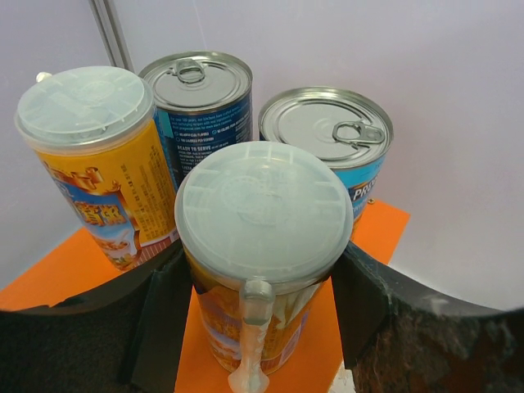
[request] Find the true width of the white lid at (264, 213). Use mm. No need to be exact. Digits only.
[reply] 61
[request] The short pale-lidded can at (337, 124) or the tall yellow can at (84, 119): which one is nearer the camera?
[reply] tall yellow can
